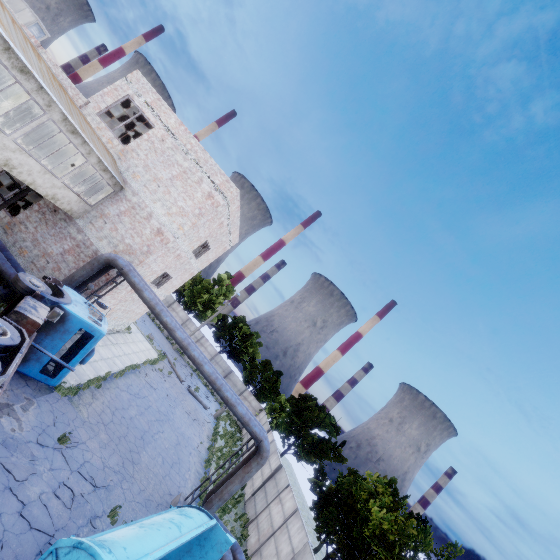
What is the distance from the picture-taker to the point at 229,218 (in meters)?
21.3

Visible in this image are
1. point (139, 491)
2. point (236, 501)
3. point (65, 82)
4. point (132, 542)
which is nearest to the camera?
point (132, 542)

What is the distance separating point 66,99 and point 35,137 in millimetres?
7516

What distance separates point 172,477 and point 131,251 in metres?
12.1

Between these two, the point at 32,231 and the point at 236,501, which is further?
the point at 236,501

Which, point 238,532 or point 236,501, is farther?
point 236,501

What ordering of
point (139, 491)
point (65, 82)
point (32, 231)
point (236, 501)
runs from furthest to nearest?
point (236, 501), point (65, 82), point (32, 231), point (139, 491)

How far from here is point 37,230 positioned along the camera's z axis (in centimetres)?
1664

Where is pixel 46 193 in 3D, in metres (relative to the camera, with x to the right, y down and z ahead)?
(-10.43, -3.86, 14.00)

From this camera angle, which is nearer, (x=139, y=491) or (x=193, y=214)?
(x=139, y=491)

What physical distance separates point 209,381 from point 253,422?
9.04 feet

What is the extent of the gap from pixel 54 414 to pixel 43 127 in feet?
49.8

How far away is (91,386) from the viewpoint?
15877mm

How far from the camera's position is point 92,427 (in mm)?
13658

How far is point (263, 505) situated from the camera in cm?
2093

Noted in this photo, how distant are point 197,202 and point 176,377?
19823 mm

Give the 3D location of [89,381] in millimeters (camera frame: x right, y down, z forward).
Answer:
(-9468, 5002, 15620)

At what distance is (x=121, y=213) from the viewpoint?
17.4 metres

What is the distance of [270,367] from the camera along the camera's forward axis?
4493 cm

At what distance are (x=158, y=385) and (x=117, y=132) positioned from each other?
1859cm

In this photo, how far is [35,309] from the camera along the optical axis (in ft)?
31.7

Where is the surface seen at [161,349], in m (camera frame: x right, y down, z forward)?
(-12.69, 7.34, 33.70)

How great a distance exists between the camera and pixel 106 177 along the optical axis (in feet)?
52.1
